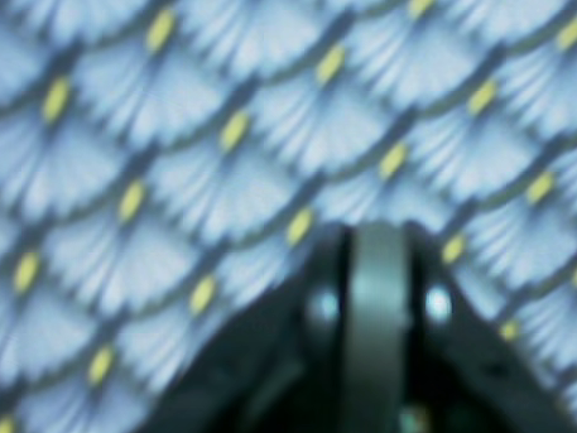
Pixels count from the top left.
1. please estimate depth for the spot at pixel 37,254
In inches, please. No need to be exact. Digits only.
6
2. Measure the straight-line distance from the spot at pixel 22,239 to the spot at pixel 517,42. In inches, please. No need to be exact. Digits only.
5
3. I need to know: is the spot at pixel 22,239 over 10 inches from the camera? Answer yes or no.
no
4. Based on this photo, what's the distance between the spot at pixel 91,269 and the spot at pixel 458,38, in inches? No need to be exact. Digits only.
4
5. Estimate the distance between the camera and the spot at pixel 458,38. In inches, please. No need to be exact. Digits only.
7
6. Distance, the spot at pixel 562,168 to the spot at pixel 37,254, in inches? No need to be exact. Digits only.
5
